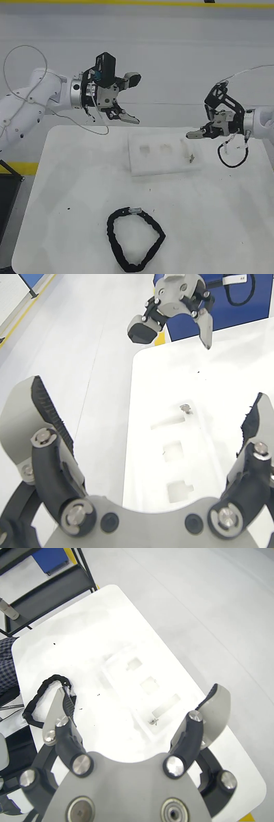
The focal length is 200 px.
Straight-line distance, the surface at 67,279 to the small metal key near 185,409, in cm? Roughly 434 centimetres
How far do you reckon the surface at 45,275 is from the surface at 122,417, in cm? Roughly 483 centimetres
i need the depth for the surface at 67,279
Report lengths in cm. Roughly 368 centimetres
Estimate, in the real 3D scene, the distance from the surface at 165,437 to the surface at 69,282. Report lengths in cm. Roughly 411 centimetres
